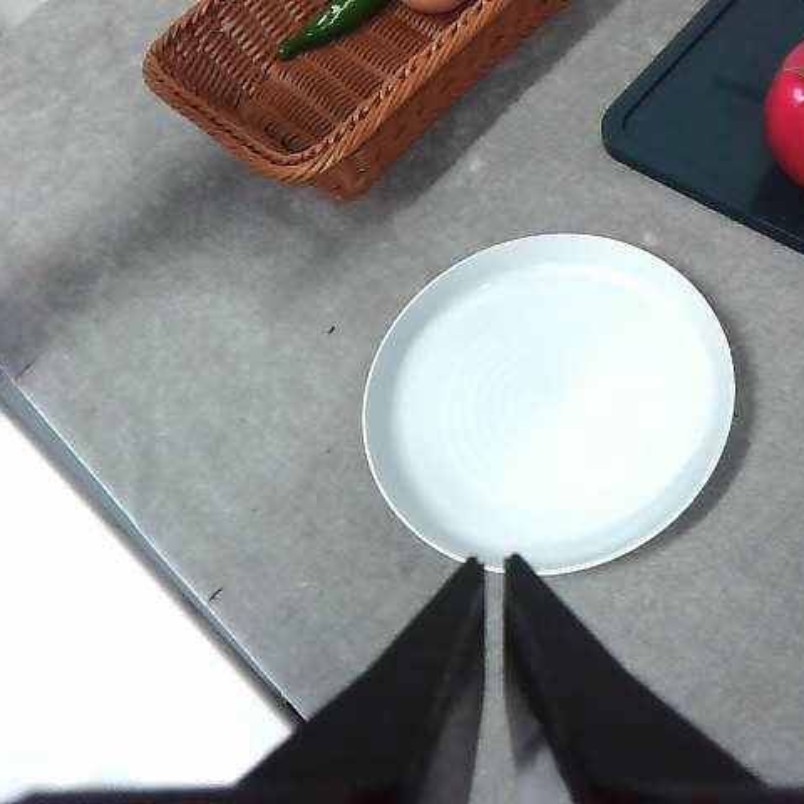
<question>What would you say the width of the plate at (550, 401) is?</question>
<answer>18.4 cm</answer>
